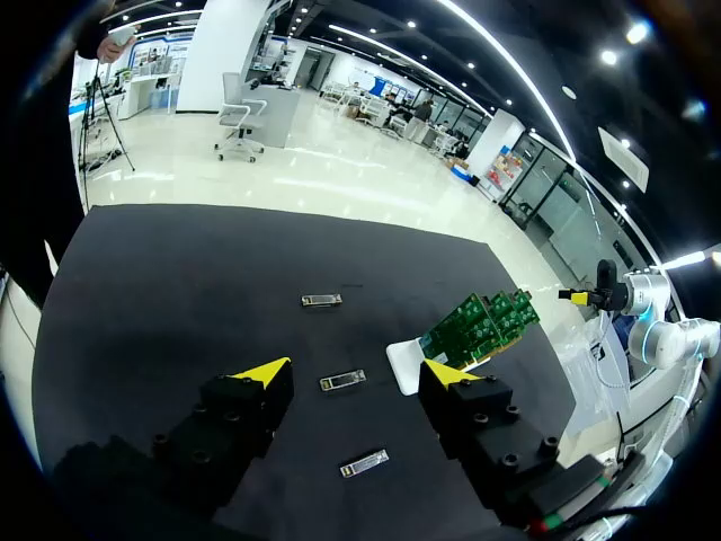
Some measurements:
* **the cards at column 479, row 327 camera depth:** 23.9 cm
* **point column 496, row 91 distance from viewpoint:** 350.5 cm
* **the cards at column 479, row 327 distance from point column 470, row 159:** 654.7 cm
